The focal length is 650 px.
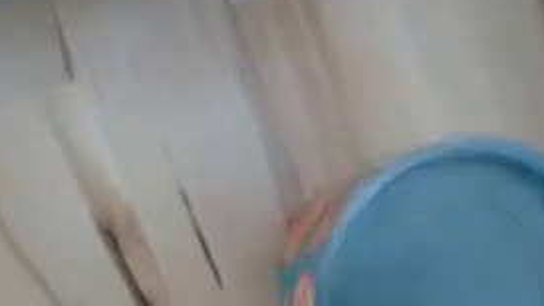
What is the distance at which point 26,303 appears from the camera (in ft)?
0.578

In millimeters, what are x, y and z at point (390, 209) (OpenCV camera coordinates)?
(25, 12, 137)

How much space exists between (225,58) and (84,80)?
0.040m

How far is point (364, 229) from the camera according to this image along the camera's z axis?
13.6cm

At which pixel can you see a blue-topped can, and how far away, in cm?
(463, 297), 13.8 cm

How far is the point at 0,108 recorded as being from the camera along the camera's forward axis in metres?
0.182

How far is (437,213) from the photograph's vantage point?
0.455 ft

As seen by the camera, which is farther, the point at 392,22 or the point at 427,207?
the point at 392,22

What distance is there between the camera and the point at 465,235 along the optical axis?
13.9cm

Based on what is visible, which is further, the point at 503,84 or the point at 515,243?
the point at 503,84

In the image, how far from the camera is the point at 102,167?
0.184 m

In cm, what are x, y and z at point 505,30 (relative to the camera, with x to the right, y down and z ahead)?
(7.5, -3.8, 20.8)

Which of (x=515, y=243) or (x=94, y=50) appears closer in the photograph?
(x=515, y=243)

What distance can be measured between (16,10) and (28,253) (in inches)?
2.61

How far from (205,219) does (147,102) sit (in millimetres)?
37

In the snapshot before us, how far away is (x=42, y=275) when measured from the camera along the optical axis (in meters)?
0.178

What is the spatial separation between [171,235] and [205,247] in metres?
0.010

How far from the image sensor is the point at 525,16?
20.9 cm
